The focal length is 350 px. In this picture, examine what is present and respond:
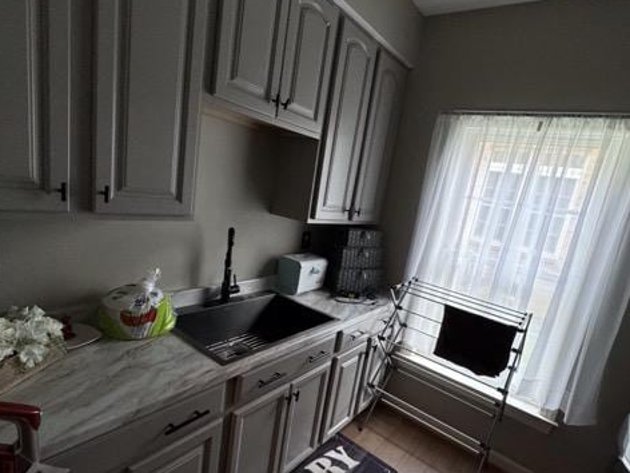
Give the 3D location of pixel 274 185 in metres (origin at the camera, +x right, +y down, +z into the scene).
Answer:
(-0.22, -0.28, 1.97)

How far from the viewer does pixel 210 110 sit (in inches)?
62.8

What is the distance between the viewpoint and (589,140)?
5.71 feet

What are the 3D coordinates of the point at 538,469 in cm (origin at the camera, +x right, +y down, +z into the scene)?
(131, 137, 186)

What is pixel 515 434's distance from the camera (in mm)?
1934

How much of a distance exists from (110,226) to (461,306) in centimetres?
190

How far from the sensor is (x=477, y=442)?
1.97 m

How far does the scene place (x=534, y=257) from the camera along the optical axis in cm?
185

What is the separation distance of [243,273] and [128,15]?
4.05 ft

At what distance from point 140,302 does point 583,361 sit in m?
2.10

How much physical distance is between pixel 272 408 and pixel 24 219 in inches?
42.5

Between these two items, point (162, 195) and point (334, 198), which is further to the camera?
point (334, 198)

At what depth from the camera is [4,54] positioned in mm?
831

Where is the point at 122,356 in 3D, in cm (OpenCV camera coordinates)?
(-63, 40, 115)

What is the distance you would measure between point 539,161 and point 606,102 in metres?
0.38

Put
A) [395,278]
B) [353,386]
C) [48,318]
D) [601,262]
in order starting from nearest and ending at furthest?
1. [48,318]
2. [601,262]
3. [353,386]
4. [395,278]

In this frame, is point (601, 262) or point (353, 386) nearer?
point (601, 262)

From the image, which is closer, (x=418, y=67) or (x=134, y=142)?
(x=134, y=142)

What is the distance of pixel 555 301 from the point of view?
1778mm

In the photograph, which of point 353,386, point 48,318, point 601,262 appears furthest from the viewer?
point 353,386

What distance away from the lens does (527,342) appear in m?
1.90

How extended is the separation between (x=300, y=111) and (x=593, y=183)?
4.90 ft

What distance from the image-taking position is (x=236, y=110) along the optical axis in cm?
134
